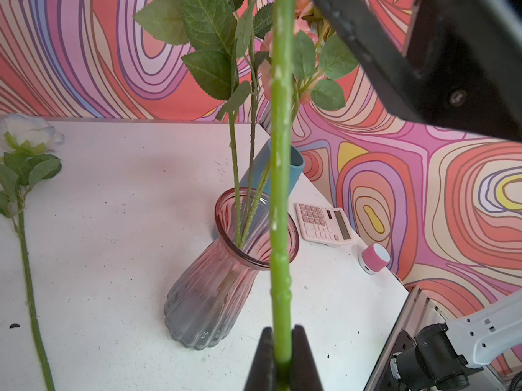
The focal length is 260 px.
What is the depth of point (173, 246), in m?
0.447
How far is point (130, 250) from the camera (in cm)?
40.5
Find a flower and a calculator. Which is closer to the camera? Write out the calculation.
Flower: pixel (25, 134), depth ~ 39.7 cm
Calculator: pixel (324, 226), depth ~ 68.1 cm
Comparison: 39.7 < 68.1
Answer: flower
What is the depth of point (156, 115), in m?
0.685
